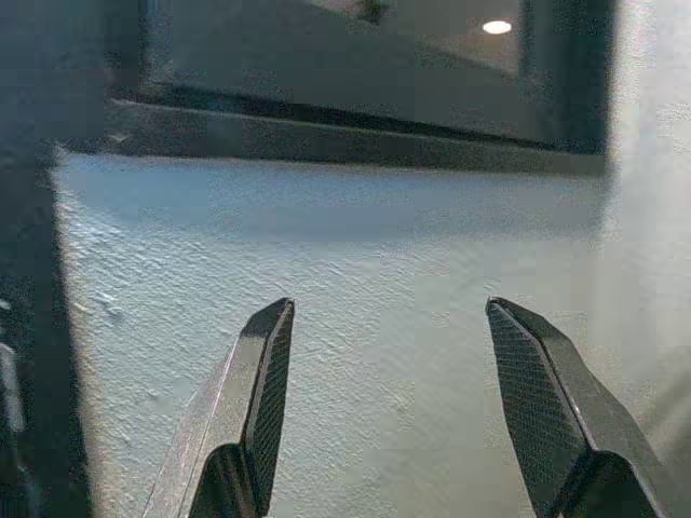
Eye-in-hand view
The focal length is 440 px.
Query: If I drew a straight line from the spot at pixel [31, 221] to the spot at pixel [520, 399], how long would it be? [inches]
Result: 7.6 inches
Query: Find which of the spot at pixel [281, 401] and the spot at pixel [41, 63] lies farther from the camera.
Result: the spot at pixel [41, 63]
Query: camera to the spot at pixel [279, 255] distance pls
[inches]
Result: 10.2 inches
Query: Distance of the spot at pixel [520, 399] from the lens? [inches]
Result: 3.6 inches
